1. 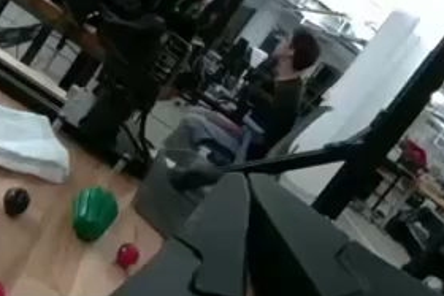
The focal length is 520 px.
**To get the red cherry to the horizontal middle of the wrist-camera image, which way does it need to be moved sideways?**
right

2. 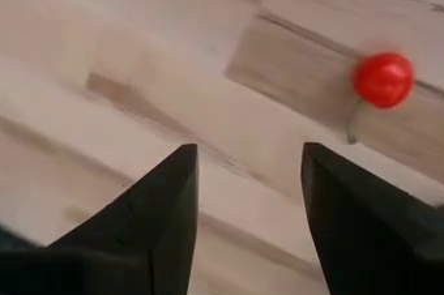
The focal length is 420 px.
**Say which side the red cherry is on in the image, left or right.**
right

